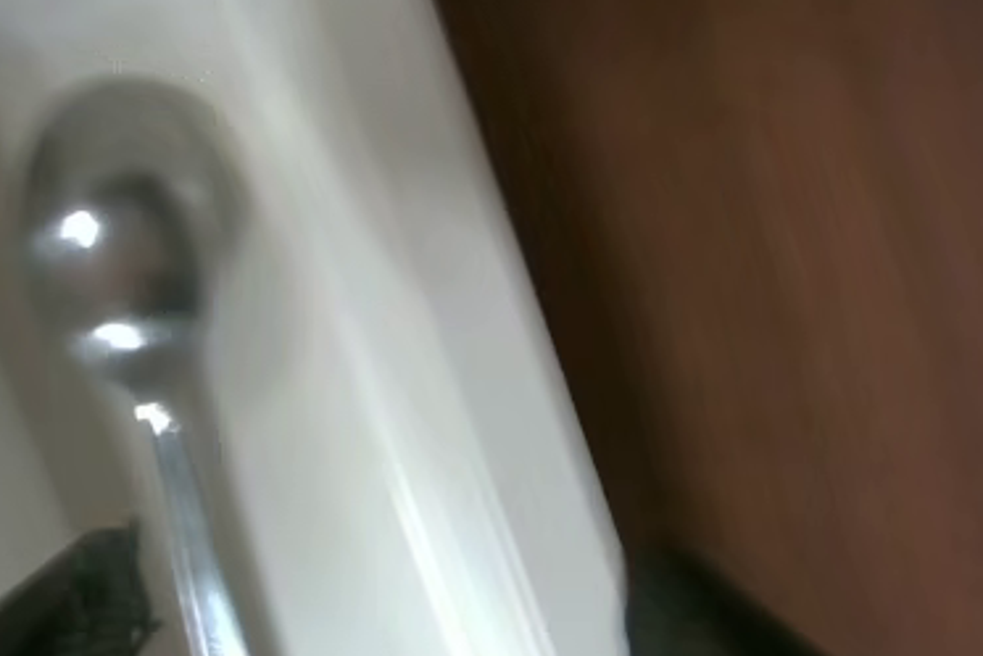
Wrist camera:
If someone looks at a mirrored copy of this photo, which side, left or right, should they search for the spoon seen at (x=109, y=241)?
1. right 2. left
1.
Would a gripper entering from the left border of the photo reach the spoon seen at (x=109, y=241) sooner than one entering from the right border?
1. no 2. yes
2.
